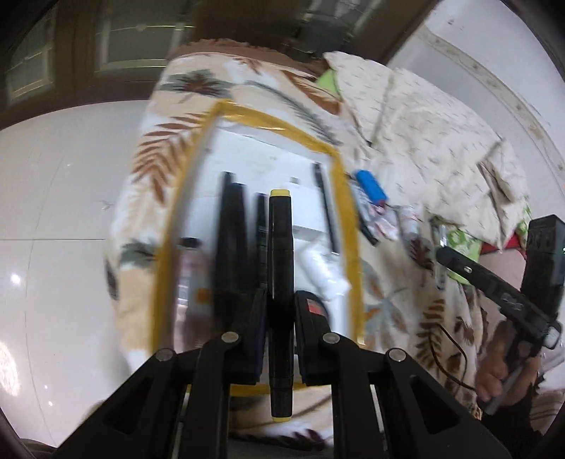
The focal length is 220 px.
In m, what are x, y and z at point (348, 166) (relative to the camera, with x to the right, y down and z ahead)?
(0.117, -0.126, 0.353)

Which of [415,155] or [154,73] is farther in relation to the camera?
[154,73]

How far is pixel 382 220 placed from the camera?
0.315m

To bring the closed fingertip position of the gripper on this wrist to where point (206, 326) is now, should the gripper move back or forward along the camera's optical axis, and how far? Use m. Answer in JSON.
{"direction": "forward", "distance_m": 0.022}

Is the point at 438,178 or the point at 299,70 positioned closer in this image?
the point at 438,178

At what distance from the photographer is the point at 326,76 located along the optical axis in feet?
1.553

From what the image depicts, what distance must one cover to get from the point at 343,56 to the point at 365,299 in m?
0.664

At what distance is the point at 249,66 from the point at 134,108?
743 mm

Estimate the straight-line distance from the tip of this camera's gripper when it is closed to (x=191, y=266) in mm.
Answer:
78

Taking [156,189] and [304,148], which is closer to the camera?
[156,189]

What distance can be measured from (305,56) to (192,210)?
3.551 feet

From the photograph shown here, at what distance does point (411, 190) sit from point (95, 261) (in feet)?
2.603

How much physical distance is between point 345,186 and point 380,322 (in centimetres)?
18.1

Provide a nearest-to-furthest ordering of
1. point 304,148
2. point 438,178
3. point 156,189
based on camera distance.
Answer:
point 156,189 < point 304,148 < point 438,178

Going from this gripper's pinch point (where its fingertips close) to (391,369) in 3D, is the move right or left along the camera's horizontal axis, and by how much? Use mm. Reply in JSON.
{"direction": "right", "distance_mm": 38}

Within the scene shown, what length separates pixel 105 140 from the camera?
23.75 inches

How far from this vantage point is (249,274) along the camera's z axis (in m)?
0.186

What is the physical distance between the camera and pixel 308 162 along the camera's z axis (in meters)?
0.302

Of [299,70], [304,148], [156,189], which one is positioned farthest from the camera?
[299,70]

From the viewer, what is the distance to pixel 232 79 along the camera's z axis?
33.5 cm

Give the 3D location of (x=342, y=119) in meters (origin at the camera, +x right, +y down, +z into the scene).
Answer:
(0.139, -0.270, 0.424)

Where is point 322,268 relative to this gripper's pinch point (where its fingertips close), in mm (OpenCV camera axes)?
(41, -7, 74)

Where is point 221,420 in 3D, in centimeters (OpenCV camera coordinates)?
(-1.6, 4.9, 4.2)

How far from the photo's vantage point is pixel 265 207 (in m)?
0.225

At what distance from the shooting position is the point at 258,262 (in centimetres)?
19.5

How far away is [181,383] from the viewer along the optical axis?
0.061 meters

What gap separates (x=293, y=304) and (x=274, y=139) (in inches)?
9.25
